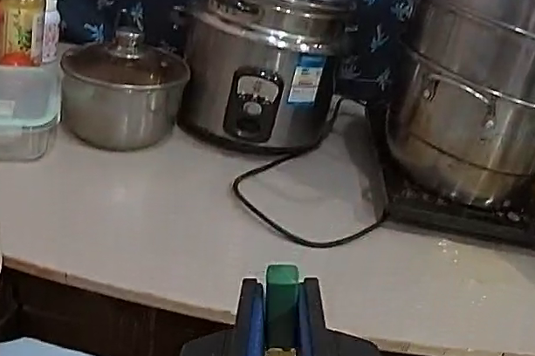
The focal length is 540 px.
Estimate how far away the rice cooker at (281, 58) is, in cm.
78.2
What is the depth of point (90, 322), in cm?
55.8
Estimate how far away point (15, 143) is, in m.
0.626
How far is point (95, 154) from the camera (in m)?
0.710
